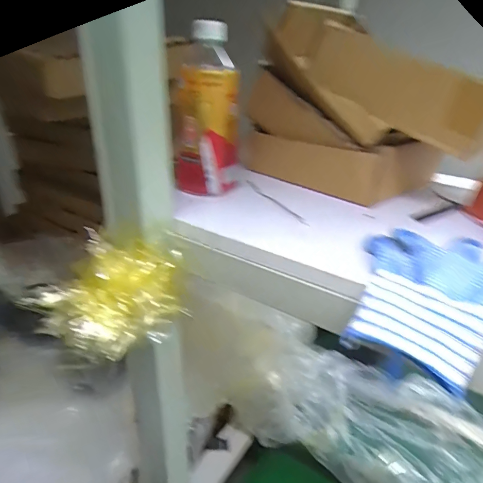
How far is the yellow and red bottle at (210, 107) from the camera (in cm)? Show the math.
Opposite edges: (206, 19), (206, 195)
Real size ~ 19.5 cm
Size in pixels = 195 - 19 = 176 px
Focal length ~ 390 px
Depth = focal length * real size / size in pixels = 390 * 19.5 / 176 = 43.2 cm
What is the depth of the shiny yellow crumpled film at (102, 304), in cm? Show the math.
Opposite edges: (17, 301), (184, 299)
Real size ~ 14.9 cm
Size in pixels = sqrt((184 - 17)**2 + (301 - 299)**2) = 167 px
Depth = focal length * real size / size in pixels = 390 * 14.9 / 167 = 34.8 cm
